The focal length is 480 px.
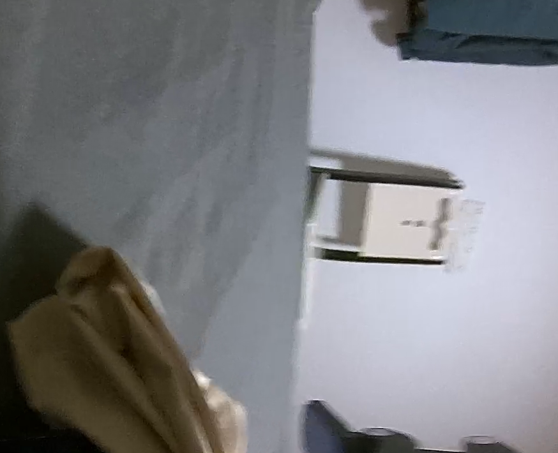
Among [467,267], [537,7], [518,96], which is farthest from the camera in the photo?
[467,267]

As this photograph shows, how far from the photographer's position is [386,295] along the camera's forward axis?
6.291ft

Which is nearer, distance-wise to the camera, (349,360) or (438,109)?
(438,109)

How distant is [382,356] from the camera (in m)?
2.05

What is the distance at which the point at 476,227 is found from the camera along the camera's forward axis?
172.9 cm

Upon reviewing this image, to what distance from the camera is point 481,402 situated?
210.6 centimetres

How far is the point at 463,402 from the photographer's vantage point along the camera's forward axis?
2114mm

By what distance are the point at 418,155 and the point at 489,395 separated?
125.9 centimetres

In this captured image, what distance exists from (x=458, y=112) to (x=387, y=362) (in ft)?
3.71

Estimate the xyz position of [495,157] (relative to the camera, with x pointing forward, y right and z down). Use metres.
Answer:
(1.590, 0.773, -0.268)

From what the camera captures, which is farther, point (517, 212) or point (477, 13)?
point (517, 212)

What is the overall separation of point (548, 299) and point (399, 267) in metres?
0.69

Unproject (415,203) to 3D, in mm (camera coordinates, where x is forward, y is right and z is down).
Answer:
(1662, 486, -90)

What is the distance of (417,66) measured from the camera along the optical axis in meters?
1.50

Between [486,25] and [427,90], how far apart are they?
1.410 ft

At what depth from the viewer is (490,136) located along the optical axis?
1562 mm

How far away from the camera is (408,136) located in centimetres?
162.4
